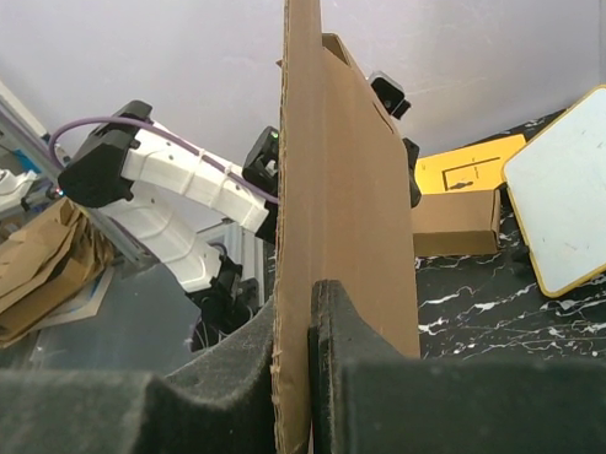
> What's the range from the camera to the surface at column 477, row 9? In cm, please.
81.8 centimetres
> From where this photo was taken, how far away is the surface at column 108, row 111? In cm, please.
90.5 centimetres
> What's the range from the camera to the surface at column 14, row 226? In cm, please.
148.6 centimetres
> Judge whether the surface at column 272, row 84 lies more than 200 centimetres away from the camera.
no
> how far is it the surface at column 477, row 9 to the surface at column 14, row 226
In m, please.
1.388 metres
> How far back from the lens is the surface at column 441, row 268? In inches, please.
30.3 inches
